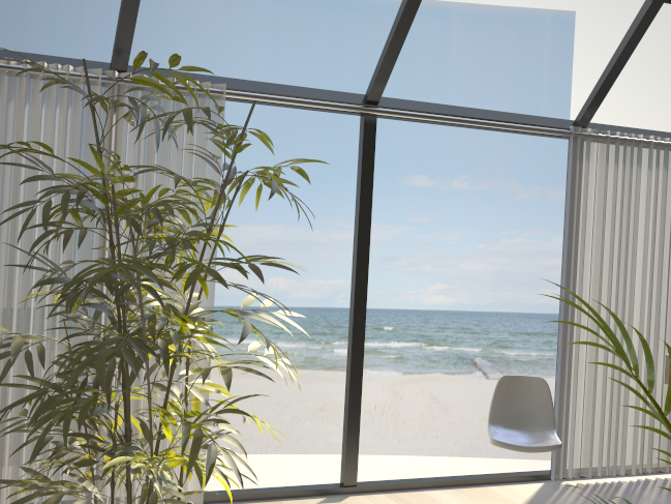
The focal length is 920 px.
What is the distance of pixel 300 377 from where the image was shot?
1549 centimetres

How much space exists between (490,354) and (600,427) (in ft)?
34.4

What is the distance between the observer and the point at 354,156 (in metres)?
15.5

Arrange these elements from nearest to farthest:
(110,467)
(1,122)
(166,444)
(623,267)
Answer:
(110,467) < (1,122) < (166,444) < (623,267)

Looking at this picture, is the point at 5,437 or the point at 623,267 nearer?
the point at 5,437

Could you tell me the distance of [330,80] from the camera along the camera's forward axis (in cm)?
1544

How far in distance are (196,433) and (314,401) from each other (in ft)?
45.6

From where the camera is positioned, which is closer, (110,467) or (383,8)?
(110,467)

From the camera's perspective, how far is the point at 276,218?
15.3 m

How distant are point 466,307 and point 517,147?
2.92 meters

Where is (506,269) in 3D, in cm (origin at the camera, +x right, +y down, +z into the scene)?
(297, 31, 1583)

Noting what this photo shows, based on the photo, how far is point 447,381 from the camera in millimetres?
15804

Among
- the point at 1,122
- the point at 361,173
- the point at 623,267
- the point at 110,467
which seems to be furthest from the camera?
the point at 623,267

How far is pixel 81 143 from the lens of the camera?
4323 mm

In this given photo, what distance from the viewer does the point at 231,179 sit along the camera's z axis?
87.4 inches

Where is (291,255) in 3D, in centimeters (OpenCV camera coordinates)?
(-74, 5, 1540)

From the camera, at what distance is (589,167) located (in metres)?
5.38

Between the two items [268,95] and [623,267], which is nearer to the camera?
[268,95]

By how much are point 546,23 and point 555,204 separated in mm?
3160

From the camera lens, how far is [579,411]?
17.7 ft

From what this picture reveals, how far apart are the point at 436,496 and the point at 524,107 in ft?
38.6

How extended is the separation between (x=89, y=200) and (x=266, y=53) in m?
13.6

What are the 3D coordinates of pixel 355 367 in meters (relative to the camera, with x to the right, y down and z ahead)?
(0.11, 0.63, 4.96)
